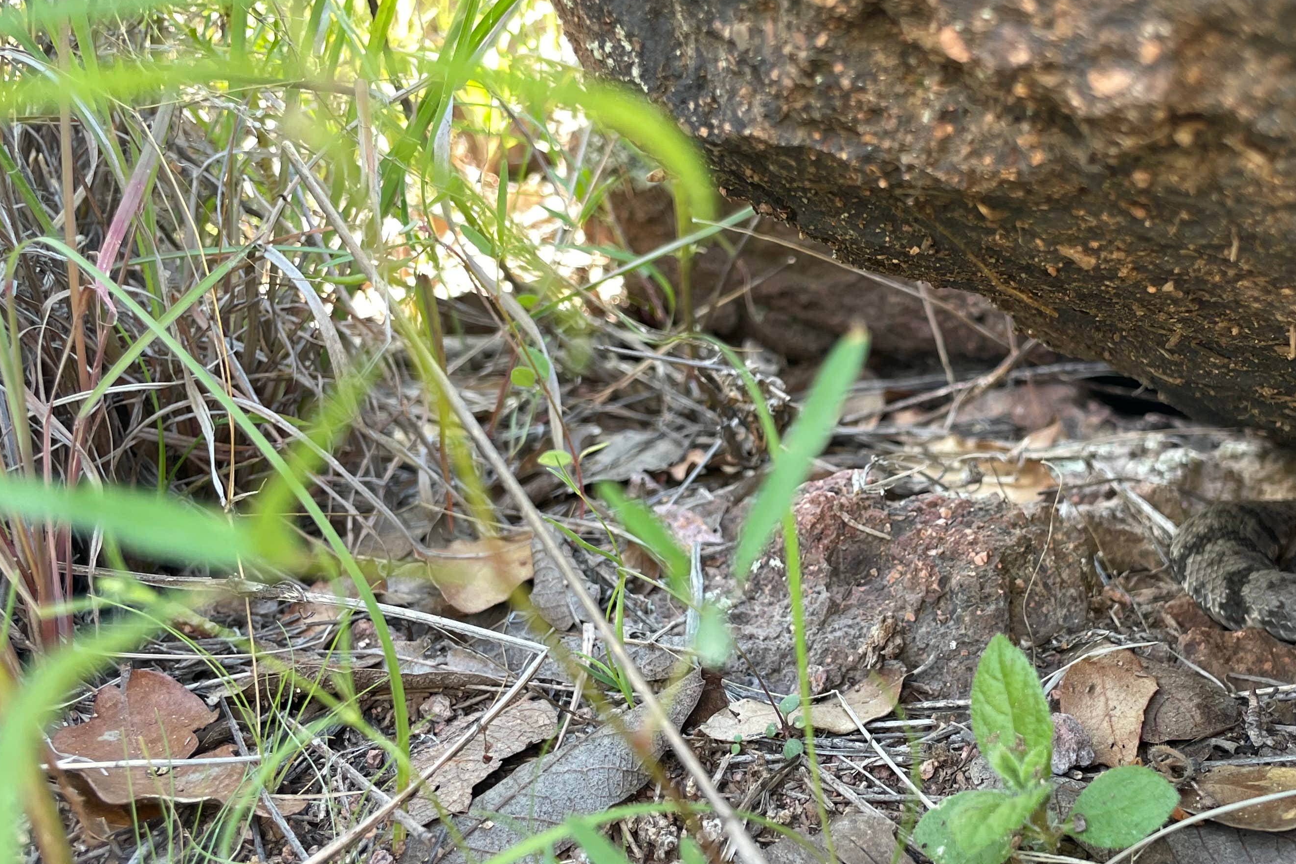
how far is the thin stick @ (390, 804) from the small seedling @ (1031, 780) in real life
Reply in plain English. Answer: distance from the small seedling @ (1031, 780) to the thin stick @ (390, 804) is roughly 150mm
